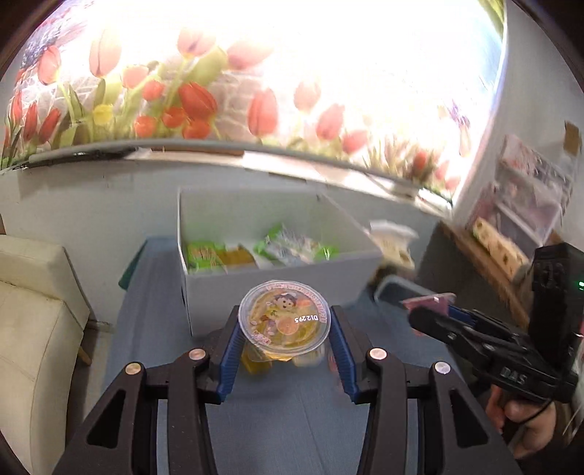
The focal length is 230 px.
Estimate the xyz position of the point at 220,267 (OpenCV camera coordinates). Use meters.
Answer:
(-0.110, 0.024, 0.354)

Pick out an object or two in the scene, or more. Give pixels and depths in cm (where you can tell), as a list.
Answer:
- cream sofa (33,311)
- blue-clothed table (292,409): 22.3 cm
- yellow jelly cup (285,322): 11.3 cm
- white box (277,272): 24.4 cm

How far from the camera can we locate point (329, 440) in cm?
19.5

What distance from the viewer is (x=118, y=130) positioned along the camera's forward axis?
292mm

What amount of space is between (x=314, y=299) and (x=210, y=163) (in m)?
0.42

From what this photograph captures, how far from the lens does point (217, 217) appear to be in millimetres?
393

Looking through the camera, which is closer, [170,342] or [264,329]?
[264,329]

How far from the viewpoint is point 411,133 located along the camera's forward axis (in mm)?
472

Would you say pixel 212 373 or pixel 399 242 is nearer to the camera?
pixel 212 373

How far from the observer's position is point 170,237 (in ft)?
1.36

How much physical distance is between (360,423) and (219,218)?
0.40 meters

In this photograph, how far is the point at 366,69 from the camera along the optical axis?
339mm

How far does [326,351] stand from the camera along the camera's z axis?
0.30m

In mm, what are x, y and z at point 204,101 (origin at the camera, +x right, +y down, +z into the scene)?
(-153, -278, 323)

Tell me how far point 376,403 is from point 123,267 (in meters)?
0.69

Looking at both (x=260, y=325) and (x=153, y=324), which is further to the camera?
(x=153, y=324)

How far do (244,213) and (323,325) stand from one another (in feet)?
1.10

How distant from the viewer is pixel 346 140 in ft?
1.49
